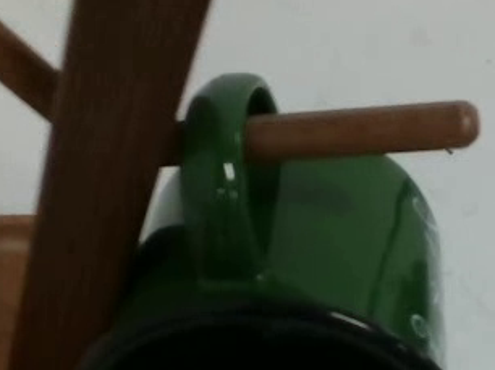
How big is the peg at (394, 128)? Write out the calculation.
True span ≈ 4.4 cm
Opposite edges: (248, 139), (479, 123)
Span in pixels = sqrt((479 - 248)^2 + (139 - 123)^2) = 232 px
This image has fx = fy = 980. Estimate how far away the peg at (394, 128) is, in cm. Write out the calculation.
Depth = focal length * true span / span in pixels = 980 * 4.4 / 232 = 18.6 cm
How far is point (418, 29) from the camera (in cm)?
49.1
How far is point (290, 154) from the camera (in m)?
0.192
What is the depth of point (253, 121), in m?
0.193
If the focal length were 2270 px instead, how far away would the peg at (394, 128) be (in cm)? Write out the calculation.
Depth = focal length * true span / span in pixels = 2270 * 4.4 / 232 = 43.1 cm
